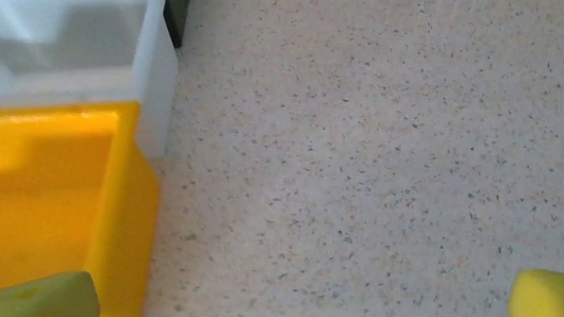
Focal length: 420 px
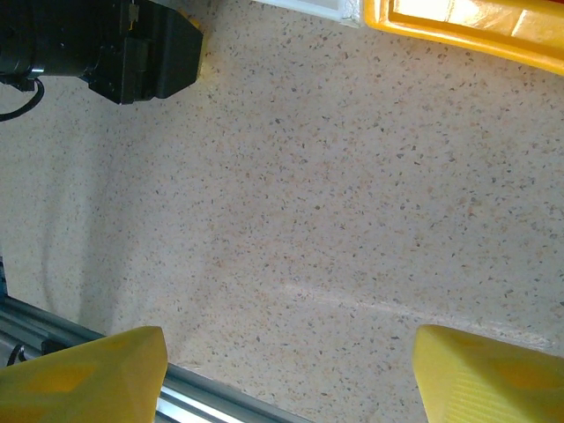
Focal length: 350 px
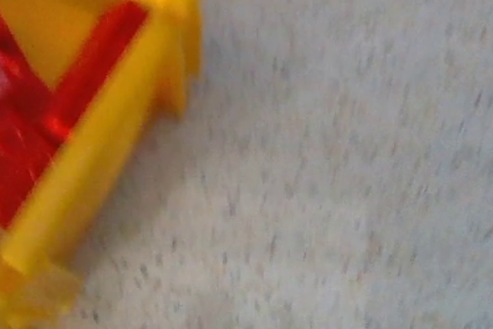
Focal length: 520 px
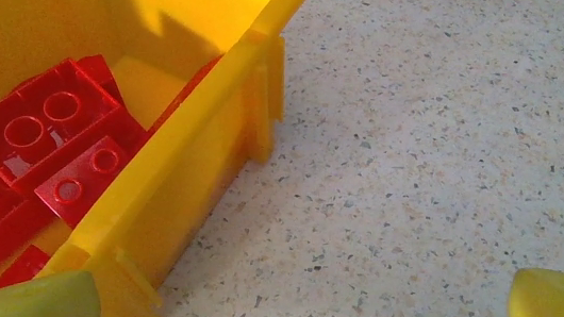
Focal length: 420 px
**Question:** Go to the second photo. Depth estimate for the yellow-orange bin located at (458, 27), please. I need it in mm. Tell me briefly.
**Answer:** Roughly 171mm from the viewpoint.

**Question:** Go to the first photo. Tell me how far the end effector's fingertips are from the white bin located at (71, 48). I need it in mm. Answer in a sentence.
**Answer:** I estimate 332mm.

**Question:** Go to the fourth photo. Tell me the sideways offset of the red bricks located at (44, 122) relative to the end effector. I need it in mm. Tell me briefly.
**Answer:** About 96mm to the left, I think.

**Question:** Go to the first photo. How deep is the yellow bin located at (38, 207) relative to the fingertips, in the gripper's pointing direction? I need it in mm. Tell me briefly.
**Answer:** About 161mm.

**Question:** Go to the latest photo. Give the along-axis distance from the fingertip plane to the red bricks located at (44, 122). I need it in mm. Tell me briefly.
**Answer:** About 73mm.

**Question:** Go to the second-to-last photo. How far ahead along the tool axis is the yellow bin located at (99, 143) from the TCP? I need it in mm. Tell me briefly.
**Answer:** Approx. 58mm.

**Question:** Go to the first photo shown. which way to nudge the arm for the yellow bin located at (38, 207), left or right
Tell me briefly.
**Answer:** Left, no doubt.

